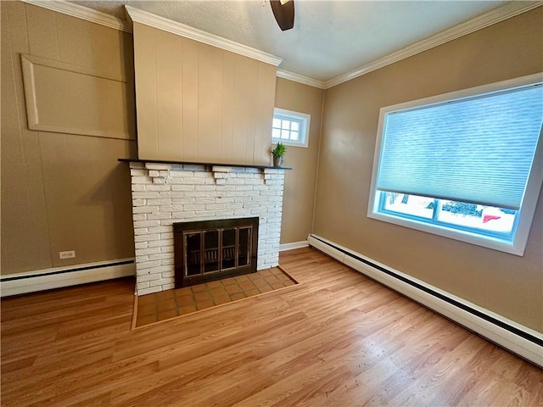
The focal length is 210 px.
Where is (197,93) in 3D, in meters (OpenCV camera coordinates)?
(-0.84, -1.25, 2.41)

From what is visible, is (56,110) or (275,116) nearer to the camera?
(56,110)

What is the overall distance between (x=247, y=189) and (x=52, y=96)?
2083 mm

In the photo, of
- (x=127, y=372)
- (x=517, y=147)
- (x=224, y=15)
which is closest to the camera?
(x=127, y=372)

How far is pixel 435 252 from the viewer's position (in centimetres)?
223

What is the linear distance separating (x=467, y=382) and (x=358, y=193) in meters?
2.11

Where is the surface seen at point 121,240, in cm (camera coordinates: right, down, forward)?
(-177, 44, 250)

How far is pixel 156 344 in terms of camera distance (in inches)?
65.4

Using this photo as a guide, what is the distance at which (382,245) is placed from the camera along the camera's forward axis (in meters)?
2.74

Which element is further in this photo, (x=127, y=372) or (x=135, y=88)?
(x=135, y=88)

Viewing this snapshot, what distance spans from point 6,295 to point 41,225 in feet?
2.37

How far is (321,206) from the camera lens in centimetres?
370

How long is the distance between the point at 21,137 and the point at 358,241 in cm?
391

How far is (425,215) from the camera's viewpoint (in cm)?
240

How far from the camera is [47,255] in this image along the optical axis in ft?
7.18

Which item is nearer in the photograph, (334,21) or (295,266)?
(334,21)

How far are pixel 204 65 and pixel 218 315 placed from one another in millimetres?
2665

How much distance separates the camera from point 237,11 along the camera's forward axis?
6.41 feet

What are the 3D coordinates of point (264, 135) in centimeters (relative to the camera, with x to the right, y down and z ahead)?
(-10, -93, 289)

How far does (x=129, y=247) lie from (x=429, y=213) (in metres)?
3.49

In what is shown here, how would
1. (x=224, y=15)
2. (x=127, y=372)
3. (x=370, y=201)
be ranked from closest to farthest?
(x=127, y=372) → (x=224, y=15) → (x=370, y=201)

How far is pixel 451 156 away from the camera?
2.09m

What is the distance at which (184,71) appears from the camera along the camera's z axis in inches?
91.3
